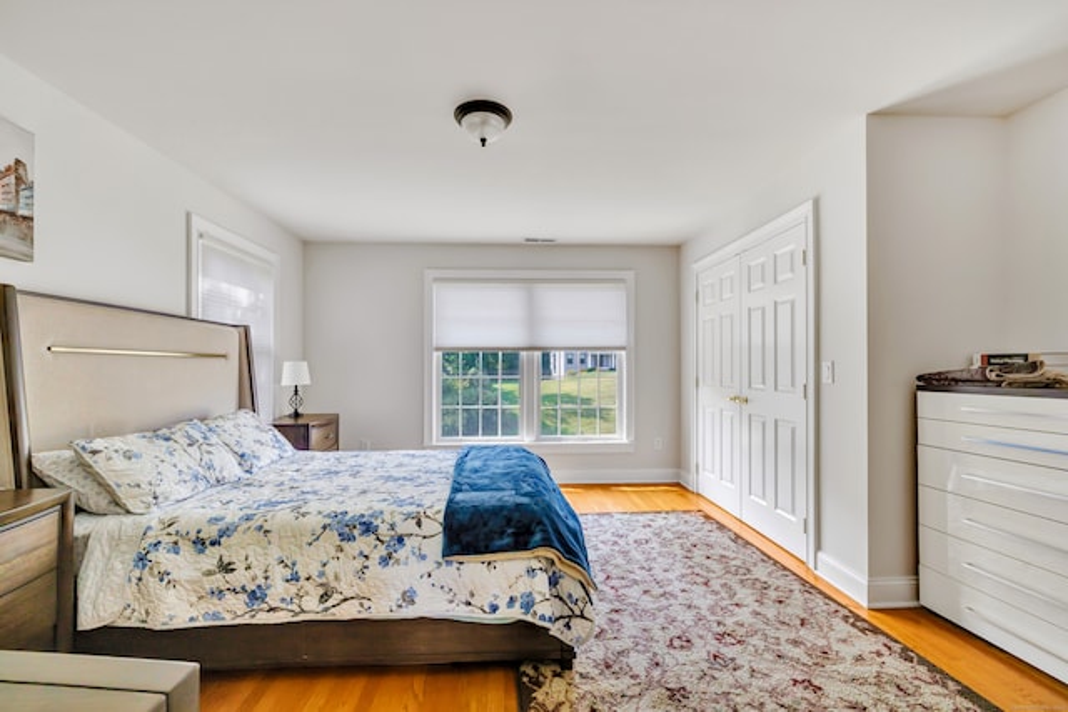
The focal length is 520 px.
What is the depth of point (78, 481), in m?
2.078
